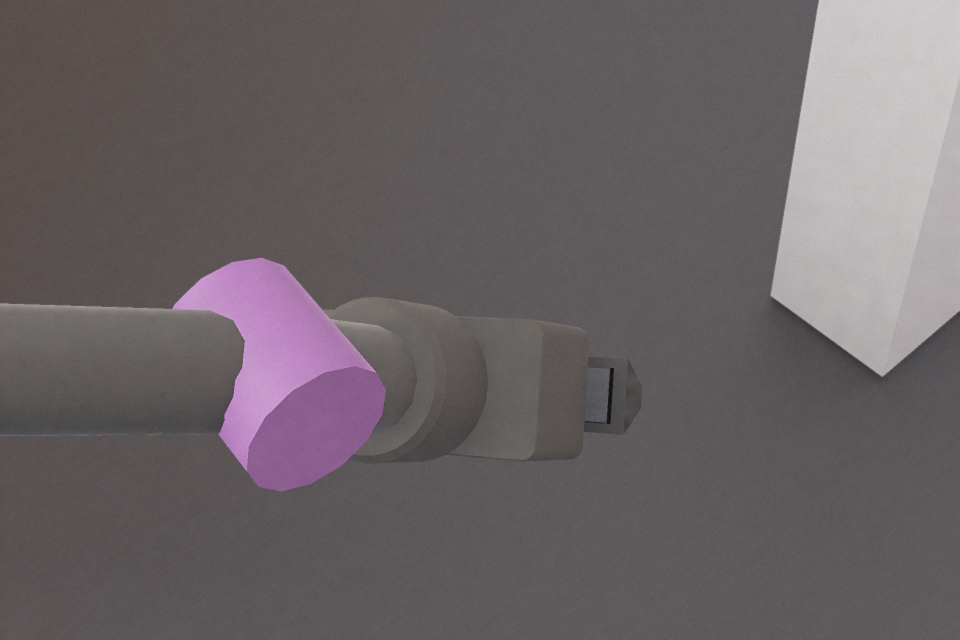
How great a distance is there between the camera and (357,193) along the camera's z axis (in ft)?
7.134

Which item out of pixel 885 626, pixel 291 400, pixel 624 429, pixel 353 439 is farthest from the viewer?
pixel 885 626

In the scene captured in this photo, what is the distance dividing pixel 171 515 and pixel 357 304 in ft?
4.197

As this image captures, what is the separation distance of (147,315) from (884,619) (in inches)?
53.75

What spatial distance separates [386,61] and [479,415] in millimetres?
1718

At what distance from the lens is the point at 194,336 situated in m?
0.545

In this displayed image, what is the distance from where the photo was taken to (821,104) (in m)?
1.776

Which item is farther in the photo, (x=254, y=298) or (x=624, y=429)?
(x=624, y=429)

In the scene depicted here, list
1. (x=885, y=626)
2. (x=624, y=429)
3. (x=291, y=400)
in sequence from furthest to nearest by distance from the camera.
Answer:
(x=885, y=626)
(x=624, y=429)
(x=291, y=400)

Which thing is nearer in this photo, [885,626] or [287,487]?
[287,487]

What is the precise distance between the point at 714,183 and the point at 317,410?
166.6cm

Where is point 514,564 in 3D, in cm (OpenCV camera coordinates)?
(3.7, 26.2, 181.9)

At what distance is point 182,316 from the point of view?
0.551 metres

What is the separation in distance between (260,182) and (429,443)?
1588 millimetres

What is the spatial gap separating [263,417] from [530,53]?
1.845 m

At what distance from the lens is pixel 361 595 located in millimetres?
1800

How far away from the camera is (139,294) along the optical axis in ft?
6.810

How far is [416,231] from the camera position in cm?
213.0

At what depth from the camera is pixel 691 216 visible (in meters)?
2.134

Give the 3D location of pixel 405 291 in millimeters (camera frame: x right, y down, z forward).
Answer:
(-91, -35, 2067)

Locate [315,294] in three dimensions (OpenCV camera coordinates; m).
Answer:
(-0.201, -0.031, 2.068)

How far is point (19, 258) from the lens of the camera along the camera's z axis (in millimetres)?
2119
